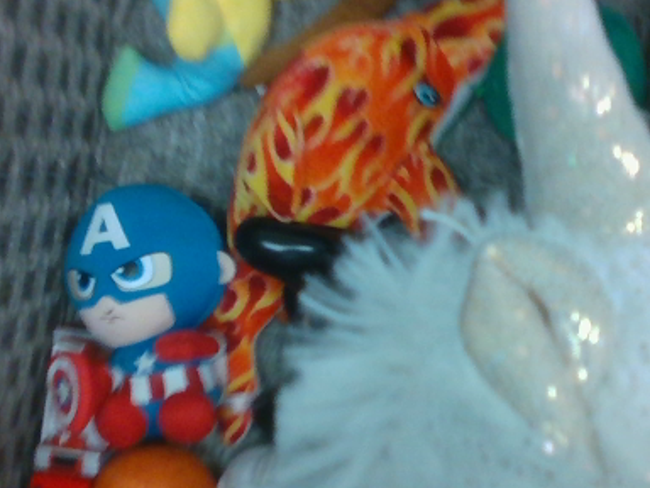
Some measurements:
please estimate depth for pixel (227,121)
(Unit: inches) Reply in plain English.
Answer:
The distance from the camera to pixel (227,121) is 19.8 in.
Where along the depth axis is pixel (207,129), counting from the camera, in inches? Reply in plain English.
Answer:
The depth of pixel (207,129) is 19.8 in.
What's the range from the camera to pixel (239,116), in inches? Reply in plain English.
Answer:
The picture puts pixel (239,116) at a depth of 19.7 in.
